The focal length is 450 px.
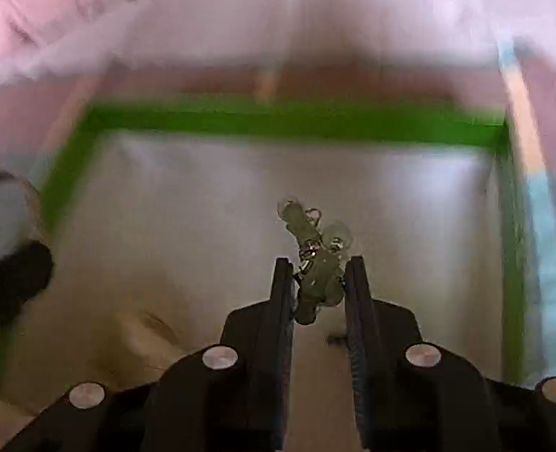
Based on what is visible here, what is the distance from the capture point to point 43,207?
0.855 feet

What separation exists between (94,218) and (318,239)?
22.8cm

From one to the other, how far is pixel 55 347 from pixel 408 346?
0.264 m

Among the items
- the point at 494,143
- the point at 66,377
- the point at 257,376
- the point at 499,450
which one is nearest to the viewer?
the point at 499,450

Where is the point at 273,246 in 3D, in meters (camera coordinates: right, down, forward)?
(-0.003, 0.013, 0.280)

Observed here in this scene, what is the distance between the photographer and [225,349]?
0.282 ft

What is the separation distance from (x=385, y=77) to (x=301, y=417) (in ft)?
0.857

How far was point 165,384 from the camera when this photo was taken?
0.076 meters

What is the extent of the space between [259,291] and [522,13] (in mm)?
353

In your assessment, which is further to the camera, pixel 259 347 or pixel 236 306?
pixel 236 306

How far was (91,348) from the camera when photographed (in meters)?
0.266

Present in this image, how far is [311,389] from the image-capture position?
0.231 meters

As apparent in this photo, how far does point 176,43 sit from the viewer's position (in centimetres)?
42.1

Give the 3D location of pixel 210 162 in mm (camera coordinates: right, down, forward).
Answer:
(-47, -43, 303)

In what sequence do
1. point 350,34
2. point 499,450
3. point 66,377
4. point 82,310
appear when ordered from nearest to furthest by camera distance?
point 499,450 < point 66,377 < point 82,310 < point 350,34

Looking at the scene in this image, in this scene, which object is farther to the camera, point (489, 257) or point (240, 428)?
point (489, 257)

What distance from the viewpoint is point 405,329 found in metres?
0.094

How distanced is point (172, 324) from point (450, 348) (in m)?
0.164

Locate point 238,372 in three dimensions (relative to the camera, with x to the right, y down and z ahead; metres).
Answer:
(-0.008, 0.028, 0.081)

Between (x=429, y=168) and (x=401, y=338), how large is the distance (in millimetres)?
189

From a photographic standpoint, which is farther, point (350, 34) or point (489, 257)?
point (350, 34)

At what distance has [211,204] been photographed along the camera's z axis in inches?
12.06

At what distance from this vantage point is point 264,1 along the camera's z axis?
1.411 ft
